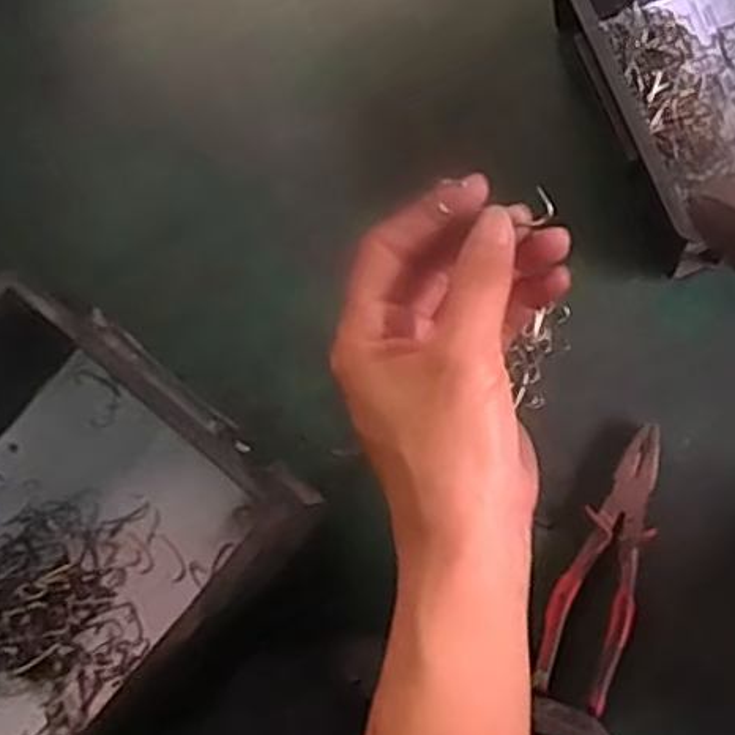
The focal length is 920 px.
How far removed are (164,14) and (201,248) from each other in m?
0.210

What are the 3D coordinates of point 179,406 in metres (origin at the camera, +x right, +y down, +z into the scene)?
(-0.111, 0.022, 0.609)

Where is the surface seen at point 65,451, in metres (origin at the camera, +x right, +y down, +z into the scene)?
(-0.213, 0.060, 0.739)

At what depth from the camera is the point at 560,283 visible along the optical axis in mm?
323

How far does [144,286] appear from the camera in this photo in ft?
2.452

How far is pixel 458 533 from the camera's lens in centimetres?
28.8

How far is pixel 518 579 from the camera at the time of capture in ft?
0.989

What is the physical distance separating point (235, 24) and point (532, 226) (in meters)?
0.564

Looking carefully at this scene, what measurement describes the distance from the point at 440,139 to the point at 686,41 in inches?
8.50

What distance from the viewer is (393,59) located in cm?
77.4

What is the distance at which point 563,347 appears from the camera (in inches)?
26.74

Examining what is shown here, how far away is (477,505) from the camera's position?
288mm

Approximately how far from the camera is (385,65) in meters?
0.775

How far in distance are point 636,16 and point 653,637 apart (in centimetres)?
48.2

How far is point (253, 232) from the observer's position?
76.5 centimetres

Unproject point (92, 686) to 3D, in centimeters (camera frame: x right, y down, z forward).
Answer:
(-18.3, 22.2, 70.6)
